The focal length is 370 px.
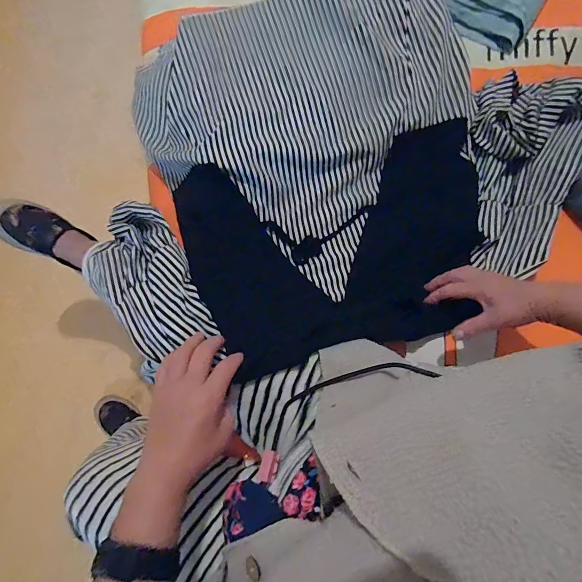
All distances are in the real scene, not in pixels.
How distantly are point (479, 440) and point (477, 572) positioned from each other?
0.059 meters

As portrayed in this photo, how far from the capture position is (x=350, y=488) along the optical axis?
207mm

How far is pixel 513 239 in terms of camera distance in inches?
21.75

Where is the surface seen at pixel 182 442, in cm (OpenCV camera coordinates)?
(-10.1, 14.1, 33.9)

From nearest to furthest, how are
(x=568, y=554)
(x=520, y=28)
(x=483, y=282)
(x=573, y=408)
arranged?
(x=568, y=554) < (x=573, y=408) < (x=483, y=282) < (x=520, y=28)

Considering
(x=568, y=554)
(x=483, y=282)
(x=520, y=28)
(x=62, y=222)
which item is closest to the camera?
(x=568, y=554)

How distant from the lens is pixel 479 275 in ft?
1.641

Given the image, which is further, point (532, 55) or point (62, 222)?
point (62, 222)

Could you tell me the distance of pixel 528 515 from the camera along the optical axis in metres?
0.165

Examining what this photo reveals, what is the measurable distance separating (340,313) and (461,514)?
353 mm

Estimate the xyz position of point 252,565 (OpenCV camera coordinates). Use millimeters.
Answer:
(-27, 193, 257)

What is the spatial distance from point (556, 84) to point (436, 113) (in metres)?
0.176

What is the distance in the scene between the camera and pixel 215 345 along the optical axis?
0.421 m

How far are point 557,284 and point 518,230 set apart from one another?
0.195m

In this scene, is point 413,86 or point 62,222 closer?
point 413,86

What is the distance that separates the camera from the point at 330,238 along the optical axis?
55.6cm

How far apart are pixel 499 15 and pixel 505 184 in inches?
12.08

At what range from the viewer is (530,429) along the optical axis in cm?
19.3

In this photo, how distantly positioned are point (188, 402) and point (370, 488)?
0.212 meters

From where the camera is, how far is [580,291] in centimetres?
37.7

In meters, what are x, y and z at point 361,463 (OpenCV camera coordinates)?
(0.041, 0.100, 0.212)

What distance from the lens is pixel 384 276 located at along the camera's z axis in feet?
1.782

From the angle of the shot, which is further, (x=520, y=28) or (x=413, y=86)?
(x=520, y=28)
